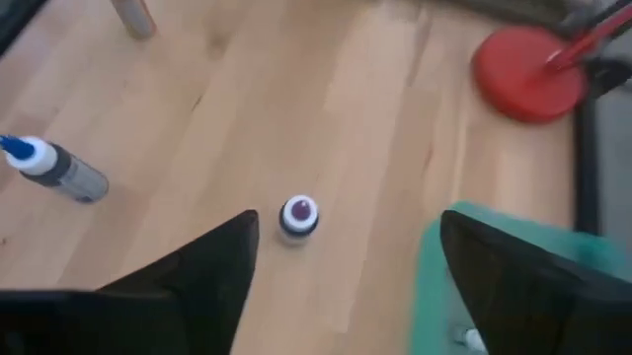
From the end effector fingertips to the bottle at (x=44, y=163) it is 266 millimetres.
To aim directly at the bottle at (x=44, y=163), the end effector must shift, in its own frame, down.
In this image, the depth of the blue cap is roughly 234 millimetres.
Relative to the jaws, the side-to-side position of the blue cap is 230 millimetres to the left.
